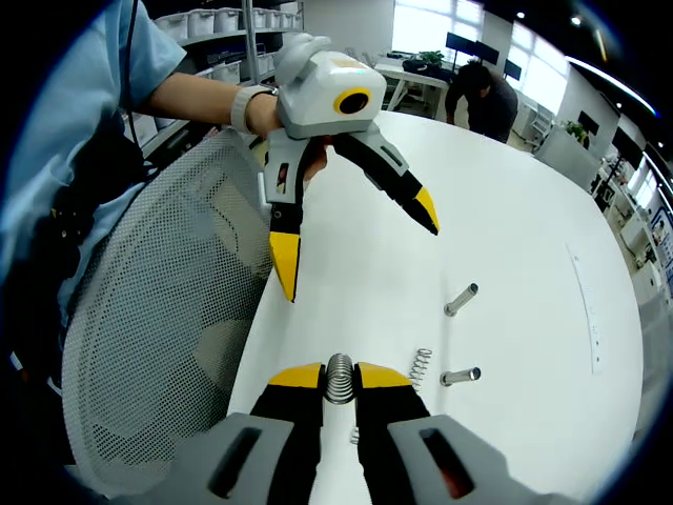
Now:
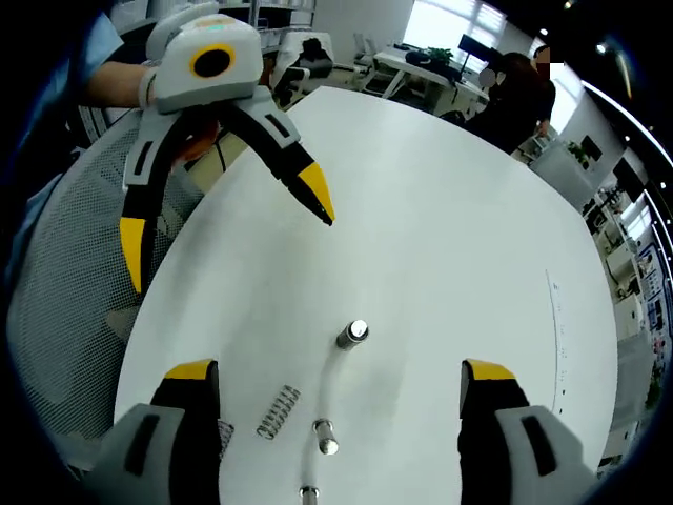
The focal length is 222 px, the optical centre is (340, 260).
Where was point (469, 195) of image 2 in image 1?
[499, 194]
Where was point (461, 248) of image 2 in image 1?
[504, 236]
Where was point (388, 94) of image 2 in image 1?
[393, 104]
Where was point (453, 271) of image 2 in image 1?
[503, 254]
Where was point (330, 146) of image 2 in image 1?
hidden
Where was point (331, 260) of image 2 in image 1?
[425, 255]
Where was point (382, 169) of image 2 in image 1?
[434, 182]
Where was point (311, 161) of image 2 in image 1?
[421, 185]
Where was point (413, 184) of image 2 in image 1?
[460, 191]
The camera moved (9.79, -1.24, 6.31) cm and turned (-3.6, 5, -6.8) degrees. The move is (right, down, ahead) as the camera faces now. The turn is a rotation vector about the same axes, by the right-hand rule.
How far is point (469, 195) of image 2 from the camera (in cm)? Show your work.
In image 1: (499, 194)
Lens distortion: too large to triangulate
Depth ~ 32.6 cm
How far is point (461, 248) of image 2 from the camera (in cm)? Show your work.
In image 1: (504, 236)
Lens distortion: too large to triangulate
Depth ~ 26.1 cm
